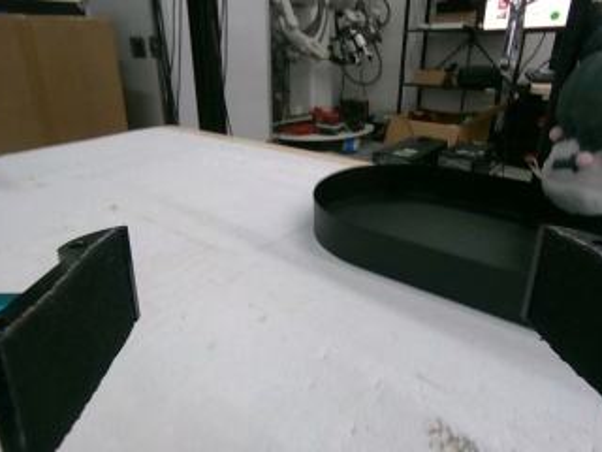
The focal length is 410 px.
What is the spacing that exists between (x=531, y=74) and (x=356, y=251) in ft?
5.17

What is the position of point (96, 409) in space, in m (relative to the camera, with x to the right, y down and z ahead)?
(-0.086, 0.077, 0.168)

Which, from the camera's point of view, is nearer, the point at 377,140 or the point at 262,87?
the point at 262,87

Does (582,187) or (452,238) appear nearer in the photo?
(582,187)

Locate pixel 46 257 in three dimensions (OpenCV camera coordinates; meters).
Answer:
(-0.184, 0.022, 0.286)

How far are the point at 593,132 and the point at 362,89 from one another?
3693 mm

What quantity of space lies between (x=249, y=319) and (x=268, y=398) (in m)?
0.06

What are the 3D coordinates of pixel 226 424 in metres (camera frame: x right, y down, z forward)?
(-0.030, 0.080, 0.163)

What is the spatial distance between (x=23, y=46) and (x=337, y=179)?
72.50 inches

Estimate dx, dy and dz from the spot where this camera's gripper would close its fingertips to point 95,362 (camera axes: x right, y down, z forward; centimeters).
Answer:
(-4.3, 1.9, -3.8)

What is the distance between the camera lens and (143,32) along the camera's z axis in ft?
6.89

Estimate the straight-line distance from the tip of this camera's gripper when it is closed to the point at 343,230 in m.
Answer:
0.16

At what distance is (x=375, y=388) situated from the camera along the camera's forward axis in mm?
180

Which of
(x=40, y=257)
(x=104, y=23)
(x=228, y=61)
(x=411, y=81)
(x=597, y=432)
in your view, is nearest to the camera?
(x=597, y=432)

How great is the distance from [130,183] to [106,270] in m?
0.39

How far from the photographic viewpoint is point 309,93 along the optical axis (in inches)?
126.24

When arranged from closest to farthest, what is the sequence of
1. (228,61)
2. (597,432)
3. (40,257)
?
(597,432) < (40,257) < (228,61)

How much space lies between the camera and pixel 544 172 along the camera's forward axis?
28.2cm

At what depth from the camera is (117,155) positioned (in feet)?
1.77

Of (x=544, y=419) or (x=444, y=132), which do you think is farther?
(x=444, y=132)

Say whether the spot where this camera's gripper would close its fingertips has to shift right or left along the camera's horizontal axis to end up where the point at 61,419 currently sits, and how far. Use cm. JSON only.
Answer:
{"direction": "left", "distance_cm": 4.3}

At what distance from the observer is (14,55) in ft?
5.27

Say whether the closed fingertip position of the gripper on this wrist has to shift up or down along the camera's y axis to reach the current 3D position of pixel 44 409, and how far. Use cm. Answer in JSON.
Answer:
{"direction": "down", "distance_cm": 2.1}

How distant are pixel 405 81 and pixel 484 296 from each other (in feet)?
11.85

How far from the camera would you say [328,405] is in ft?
0.56

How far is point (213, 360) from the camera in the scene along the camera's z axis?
0.20 metres

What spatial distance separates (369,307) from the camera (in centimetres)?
23.3
